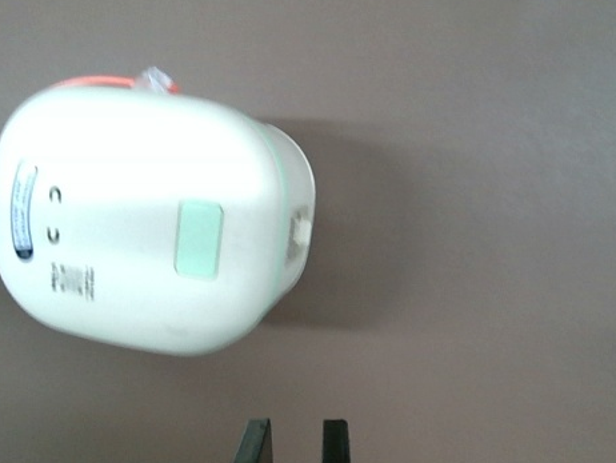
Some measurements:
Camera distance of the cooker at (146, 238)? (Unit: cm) Roughly 30.5 centimetres from the viewpoint.
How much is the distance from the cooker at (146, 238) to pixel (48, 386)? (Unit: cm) It's about 34.4 centimetres.
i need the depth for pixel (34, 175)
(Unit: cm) Looks like 31.4 centimetres.
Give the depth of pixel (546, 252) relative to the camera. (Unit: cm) About 43.0 centimetres from the camera.
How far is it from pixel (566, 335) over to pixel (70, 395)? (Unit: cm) Just about 49.7 centimetres.
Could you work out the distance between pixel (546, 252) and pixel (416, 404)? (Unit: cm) approx 18.0 centimetres
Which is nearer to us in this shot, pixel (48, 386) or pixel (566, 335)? The nearer one is pixel (566, 335).
